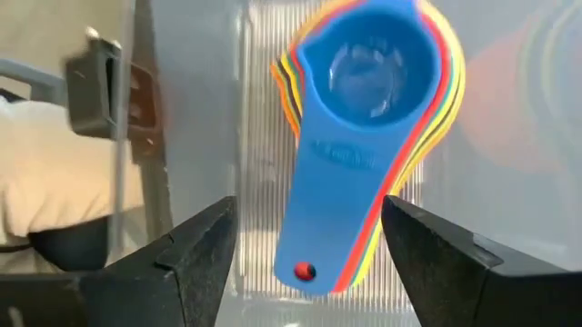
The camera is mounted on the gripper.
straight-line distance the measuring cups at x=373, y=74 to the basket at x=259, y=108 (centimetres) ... 8.3
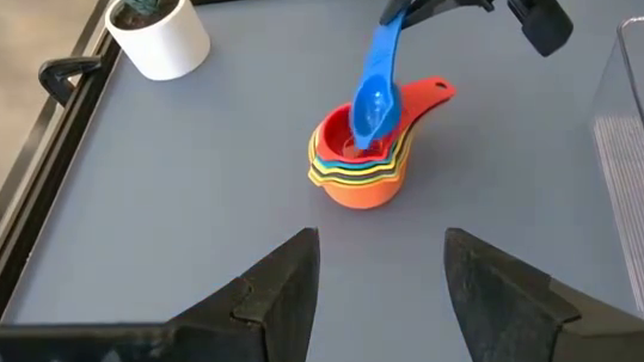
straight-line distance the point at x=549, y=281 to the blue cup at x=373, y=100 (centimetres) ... 24.2
